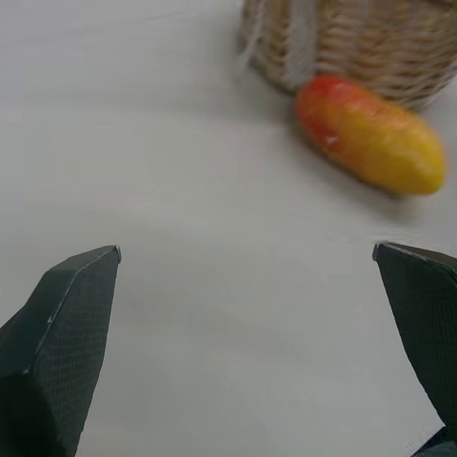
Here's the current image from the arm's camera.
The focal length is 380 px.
Question: Where in the image can you see the mango?
Answer: (370, 136)

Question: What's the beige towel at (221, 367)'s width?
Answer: not in the image

